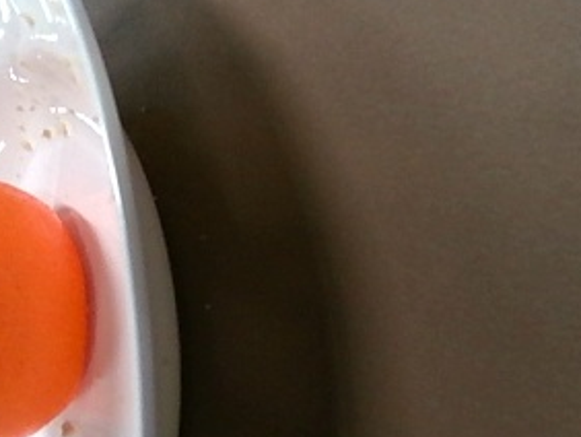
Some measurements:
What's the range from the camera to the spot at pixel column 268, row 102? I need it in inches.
About 6.1 in
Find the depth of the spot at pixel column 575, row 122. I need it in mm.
About 107 mm
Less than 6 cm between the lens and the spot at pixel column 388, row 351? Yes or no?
No
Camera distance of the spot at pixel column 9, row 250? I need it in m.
About 0.176 m
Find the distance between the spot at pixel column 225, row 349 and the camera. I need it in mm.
About 166 mm
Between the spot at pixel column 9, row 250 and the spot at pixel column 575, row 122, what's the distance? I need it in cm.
About 12.2 cm
